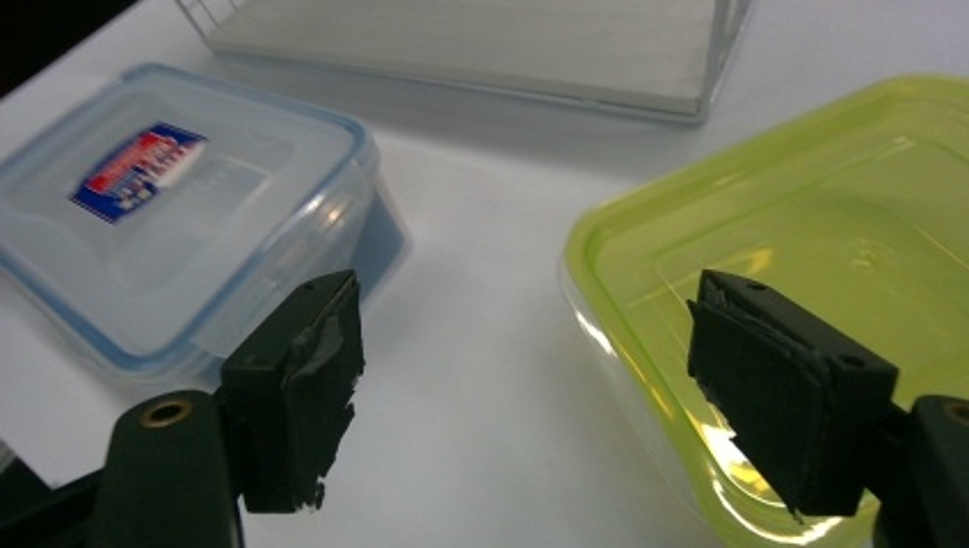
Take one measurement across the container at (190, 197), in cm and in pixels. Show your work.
True size ≈ 13.5 cm
Edges: (30, 298), (343, 119)
Size in pixels = √((343 - 30)² + (298 - 119)²) = 361 px
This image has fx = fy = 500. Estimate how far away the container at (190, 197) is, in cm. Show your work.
Depth = focal length × true size / size in pixels = 500 × 13.5 / 361 = 18.7 cm
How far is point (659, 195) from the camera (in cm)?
16.6
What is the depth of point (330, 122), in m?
0.202
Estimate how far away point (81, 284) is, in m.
0.180
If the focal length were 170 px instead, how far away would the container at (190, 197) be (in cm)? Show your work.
Depth = focal length × true size / size in pixels = 170 × 13.5 / 361 = 6.4 cm
